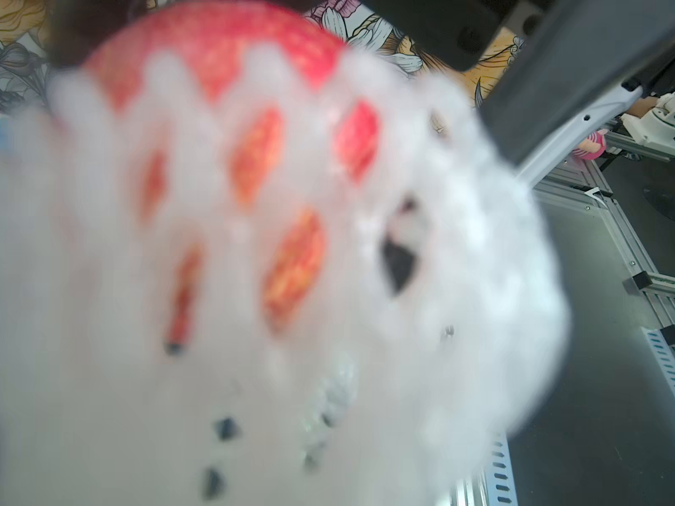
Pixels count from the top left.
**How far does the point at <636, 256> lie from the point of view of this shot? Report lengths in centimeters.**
62.8

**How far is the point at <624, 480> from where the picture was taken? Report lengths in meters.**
0.383

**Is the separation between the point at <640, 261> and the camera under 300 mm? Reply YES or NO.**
NO.

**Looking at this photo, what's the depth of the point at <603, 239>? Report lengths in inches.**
25.3

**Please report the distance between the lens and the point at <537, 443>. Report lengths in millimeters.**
391

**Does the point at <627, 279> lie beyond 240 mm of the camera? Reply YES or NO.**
YES.

